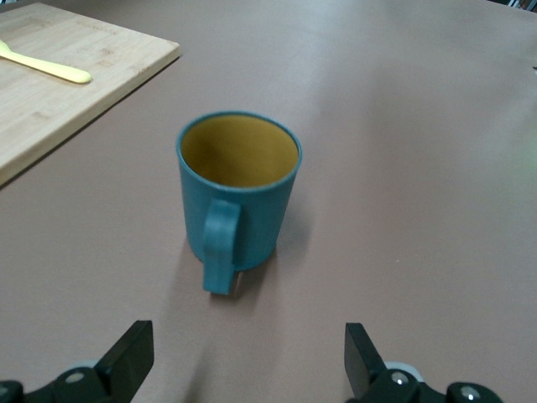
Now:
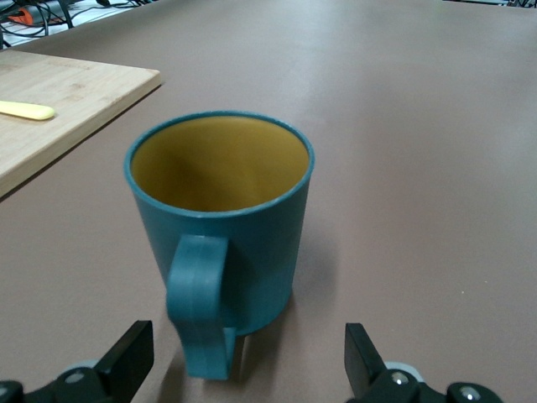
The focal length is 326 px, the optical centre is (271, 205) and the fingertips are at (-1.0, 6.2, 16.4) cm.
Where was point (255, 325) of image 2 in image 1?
[247, 265]
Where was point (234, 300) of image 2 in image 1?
[238, 247]
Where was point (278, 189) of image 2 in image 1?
[275, 174]
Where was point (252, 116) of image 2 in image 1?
[262, 118]
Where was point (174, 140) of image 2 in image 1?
[206, 129]
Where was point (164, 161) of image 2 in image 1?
[198, 143]
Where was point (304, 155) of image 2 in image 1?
[296, 153]
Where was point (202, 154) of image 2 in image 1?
[223, 141]
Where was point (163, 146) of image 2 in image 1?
[198, 132]
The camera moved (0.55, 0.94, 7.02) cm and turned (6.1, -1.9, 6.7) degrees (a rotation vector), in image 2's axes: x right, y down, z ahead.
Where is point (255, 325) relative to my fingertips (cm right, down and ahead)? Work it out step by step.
In image 1: (247, 265)
Lens distortion: small
Corrected for the turn = (247, 265) rotated by (-6.1, 1.9, -6.7) degrees = (267, 303)
Parallax in y = 303 - 325 = -22 px
Pixels from centre = 303 - 205 = 98 px
Depth = (focal length * move down - pixels from centre * move ahead) / parallax = (326 * 0.94 - 98 * 7.02) / (-22) = (306.44 - 687.96) / (-22) = -381.52 / (-22) = 17.3 cm
Right of the camera = (x - centre x) * depth / focal length = (255 - 271) * 17.3 / 326 = -0.8 cm
Down from the camera = (y - centre y) * depth / focal length = (325 - 205) * 17.3 / 326 = 6.4 cm
From the fingertips = (right, down, depth) - fingertips = (-0.8, 6.4, 17.3) - (-1.0, 6.2, 16.4) = (0.2, 0.2, 0.9) cm
Between the fingers? maybe
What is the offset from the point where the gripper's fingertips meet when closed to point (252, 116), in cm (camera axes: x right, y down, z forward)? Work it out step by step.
In image 1: (262, 118)
Lens distortion: small
Corrected for the turn = (262, 118) rotated by (-6.1, 1.9, -6.7) degrees = (265, 155)
Parallax in y = 155 - 116 = 39 px
Pixels from centre = 155 - 205 = -50 px
Depth = (focal length * move down - pixels from centre * move ahead) / parallax = (326 * 0.94 - (-50) * 7.02) / 39 = (306.44 - (-351)) / 39 = 657.44 / 39 = 16.9 cm
Right of the camera = (x - centre x) * depth / focal length = (252 - 271) * 16.9 / 326 = -1.0 cm
Down from the camera = (y - centre y) * depth / focal length = (116 - 205) * 16.9 / 326 = -4.6 cm
From the fingertips = (right, down, depth) - fingertips = (-1.0, -4.6, 16.9) - (-1.0, 6.2, 16.4) = (0.0, -10.8, 0.5) cm
Between the fingers? no
